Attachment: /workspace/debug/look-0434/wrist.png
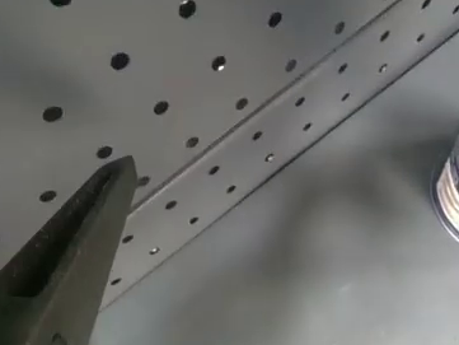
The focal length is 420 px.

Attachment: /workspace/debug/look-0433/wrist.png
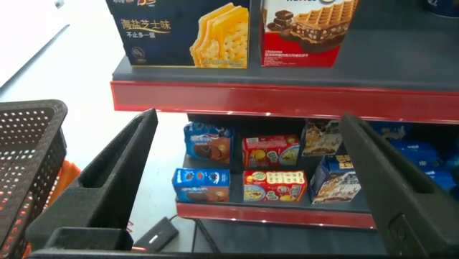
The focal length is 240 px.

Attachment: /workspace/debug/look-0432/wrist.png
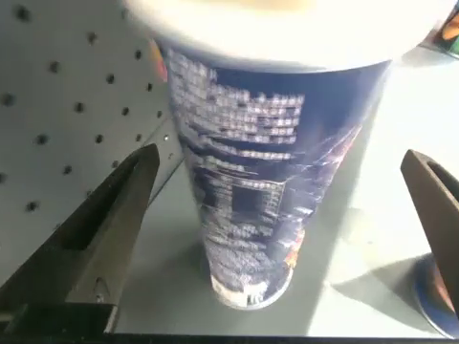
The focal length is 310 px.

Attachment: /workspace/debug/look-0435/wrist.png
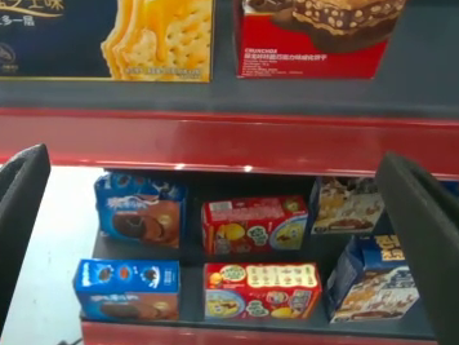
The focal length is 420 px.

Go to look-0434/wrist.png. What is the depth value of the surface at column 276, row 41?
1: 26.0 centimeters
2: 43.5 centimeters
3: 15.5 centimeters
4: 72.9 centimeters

3

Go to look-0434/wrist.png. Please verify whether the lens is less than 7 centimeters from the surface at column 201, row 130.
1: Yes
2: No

2

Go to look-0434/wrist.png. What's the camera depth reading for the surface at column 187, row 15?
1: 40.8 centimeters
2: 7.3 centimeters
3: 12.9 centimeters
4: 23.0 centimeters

3

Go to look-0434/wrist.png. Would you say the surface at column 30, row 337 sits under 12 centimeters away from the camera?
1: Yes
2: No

1

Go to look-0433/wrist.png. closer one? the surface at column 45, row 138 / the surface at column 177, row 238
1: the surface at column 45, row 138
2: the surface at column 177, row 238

1

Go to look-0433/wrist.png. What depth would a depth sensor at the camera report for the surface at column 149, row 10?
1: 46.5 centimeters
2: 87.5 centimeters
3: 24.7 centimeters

3

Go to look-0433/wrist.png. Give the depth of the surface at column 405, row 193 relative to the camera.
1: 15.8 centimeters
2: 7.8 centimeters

2

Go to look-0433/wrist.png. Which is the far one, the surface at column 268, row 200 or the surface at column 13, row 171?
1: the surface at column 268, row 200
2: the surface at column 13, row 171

1

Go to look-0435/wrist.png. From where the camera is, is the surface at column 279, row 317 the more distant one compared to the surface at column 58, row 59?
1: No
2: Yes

2

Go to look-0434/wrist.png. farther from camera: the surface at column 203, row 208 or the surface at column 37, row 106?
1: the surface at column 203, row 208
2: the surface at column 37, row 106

1

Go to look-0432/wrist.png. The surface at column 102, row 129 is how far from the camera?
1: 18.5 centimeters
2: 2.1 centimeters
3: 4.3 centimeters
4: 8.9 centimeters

1

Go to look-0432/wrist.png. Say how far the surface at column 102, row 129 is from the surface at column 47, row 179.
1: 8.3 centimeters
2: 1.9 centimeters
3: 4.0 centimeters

3

